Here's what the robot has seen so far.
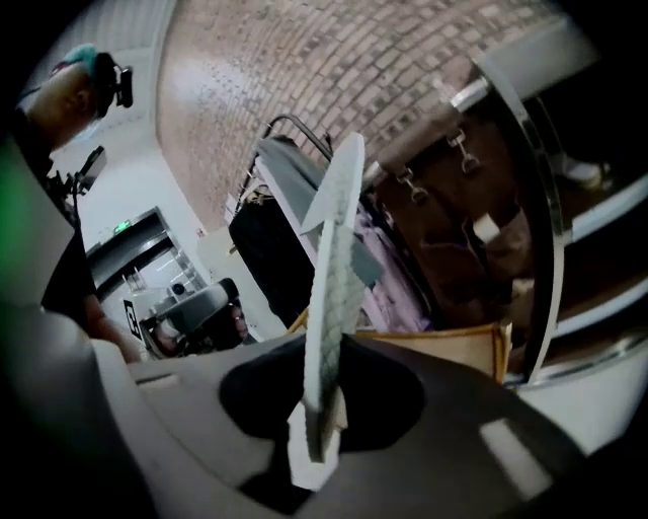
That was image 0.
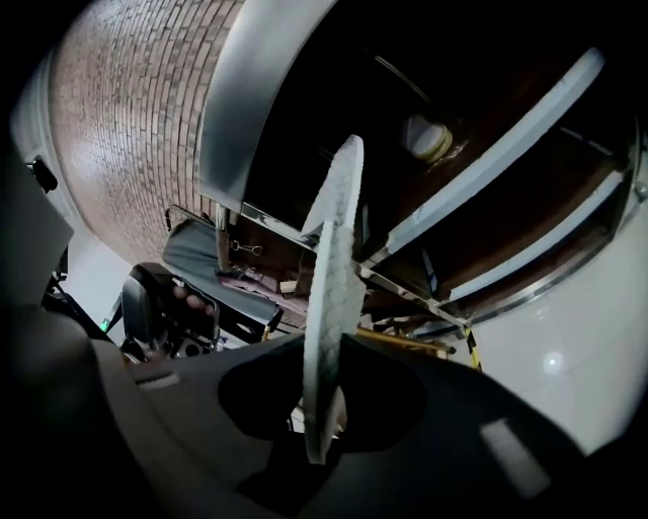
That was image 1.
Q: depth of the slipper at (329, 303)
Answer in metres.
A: 0.087 m.
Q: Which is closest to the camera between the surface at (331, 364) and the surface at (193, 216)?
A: The surface at (331, 364).
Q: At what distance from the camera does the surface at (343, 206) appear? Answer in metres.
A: 0.100 m.
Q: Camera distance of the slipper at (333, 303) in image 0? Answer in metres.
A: 0.090 m.
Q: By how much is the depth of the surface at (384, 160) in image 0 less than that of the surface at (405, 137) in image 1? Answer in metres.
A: 0.049 m.
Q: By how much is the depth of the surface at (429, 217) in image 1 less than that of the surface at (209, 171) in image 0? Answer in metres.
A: 1.109 m.
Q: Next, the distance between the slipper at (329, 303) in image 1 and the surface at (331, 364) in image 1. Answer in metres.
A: 0.042 m.
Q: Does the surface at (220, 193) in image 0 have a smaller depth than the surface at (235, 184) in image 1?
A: No.
